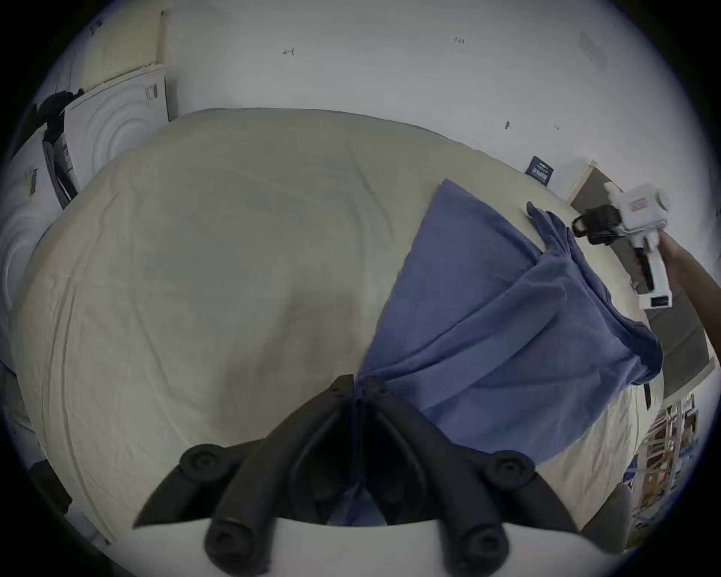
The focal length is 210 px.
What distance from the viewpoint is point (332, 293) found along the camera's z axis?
0.496ft

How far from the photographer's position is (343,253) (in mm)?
174

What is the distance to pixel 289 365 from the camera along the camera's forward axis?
0.387 ft

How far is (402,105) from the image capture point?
65.5 centimetres

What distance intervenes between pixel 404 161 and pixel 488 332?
330 mm

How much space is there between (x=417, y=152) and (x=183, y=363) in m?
0.528

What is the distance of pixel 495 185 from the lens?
0.405 m

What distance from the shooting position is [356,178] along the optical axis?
258 millimetres

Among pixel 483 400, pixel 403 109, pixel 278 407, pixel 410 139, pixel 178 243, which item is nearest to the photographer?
pixel 278 407

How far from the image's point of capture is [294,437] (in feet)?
0.192

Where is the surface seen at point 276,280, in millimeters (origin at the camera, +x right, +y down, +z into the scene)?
(-62, -7, 149)

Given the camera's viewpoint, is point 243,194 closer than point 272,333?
No

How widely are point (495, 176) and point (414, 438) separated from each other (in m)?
0.672

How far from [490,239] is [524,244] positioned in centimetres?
5.8

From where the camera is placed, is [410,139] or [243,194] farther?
[410,139]

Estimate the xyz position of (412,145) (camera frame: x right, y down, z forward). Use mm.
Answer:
(128, -356, 442)

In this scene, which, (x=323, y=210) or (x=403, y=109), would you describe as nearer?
(x=323, y=210)

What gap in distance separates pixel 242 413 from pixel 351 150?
399mm

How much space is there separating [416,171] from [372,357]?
324 mm

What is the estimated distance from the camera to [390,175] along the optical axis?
283 mm

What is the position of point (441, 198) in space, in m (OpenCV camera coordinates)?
(0.105, -0.119, 0.251)

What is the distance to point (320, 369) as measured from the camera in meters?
0.120

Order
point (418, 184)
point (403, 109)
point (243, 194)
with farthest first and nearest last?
point (403, 109), point (418, 184), point (243, 194)
